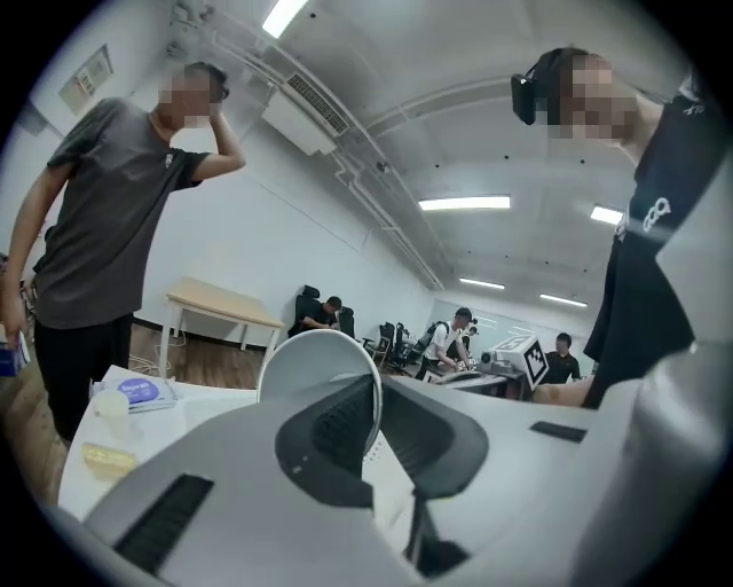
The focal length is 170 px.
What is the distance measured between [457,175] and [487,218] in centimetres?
120.7

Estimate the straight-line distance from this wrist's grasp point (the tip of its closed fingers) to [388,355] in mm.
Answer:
4170

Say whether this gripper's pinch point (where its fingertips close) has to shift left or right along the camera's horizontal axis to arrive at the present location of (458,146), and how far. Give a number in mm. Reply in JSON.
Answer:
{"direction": "right", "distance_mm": 1247}

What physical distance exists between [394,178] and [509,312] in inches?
198.78

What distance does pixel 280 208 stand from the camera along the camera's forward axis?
2099mm

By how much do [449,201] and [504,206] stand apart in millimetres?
699

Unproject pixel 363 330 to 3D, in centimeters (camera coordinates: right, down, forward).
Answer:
(-13.5, 87.7, 390.9)

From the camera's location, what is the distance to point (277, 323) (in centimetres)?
146.8

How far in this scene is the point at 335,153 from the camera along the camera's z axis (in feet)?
6.266

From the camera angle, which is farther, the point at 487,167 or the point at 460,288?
the point at 460,288

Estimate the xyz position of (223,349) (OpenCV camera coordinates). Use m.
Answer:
(-1.882, 0.731, 1.787)

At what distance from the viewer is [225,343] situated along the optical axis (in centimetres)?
188.0

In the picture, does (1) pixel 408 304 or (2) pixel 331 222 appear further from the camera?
(1) pixel 408 304

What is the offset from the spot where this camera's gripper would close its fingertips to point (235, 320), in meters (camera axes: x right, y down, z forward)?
(-1.079, 0.169, 1.060)

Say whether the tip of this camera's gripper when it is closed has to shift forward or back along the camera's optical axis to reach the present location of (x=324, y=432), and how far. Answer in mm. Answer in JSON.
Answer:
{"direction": "back", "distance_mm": 49}

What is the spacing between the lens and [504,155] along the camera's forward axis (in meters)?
1.615

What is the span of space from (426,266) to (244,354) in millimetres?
4288

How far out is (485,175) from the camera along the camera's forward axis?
2115mm

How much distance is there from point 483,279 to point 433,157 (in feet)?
13.839

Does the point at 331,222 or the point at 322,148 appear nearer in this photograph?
the point at 322,148

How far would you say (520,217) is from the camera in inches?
98.24

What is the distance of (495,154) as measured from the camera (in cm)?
167.4

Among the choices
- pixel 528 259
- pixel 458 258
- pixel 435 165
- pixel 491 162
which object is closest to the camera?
pixel 491 162

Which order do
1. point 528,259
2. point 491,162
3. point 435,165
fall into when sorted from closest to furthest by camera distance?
point 491,162, point 435,165, point 528,259

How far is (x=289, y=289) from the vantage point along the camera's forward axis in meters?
2.464

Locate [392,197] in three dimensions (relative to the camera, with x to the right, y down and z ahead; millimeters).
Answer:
(433, -1810, 3034)

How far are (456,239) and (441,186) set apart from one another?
6.128 feet
